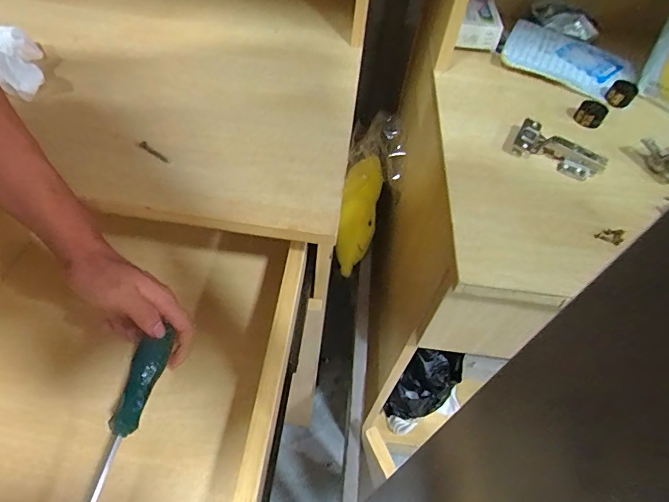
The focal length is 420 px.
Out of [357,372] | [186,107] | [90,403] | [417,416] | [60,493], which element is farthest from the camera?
[417,416]

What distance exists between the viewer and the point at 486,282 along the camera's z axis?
35.9 cm

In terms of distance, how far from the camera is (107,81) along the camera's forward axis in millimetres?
494

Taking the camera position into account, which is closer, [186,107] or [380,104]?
[186,107]

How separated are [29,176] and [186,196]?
0.121 m

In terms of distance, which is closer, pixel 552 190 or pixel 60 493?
pixel 60 493

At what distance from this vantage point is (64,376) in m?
0.422

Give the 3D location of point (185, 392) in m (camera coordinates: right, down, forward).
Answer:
(-0.152, 0.144, 0.424)

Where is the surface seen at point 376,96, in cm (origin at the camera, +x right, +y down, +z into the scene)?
(9.6, -35.8, 96.2)

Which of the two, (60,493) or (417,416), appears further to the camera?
(417,416)

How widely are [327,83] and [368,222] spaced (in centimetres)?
26.8

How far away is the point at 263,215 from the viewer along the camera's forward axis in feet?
1.259

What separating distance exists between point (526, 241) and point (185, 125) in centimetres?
37.7

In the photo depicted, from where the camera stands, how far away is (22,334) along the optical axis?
1.433 feet

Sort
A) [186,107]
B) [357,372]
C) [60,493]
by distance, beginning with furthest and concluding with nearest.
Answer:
[357,372] > [186,107] > [60,493]

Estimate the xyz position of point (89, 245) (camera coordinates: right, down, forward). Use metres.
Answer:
(-0.210, -0.005, 0.357)

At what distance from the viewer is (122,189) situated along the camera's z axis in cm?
39.1

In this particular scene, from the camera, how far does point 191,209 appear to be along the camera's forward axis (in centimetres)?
38.6

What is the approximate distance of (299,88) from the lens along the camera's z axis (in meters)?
0.521

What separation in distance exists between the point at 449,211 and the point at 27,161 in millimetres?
370

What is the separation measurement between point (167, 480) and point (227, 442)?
0.058 metres

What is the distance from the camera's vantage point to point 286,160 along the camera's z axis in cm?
43.4

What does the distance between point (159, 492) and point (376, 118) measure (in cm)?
63.4
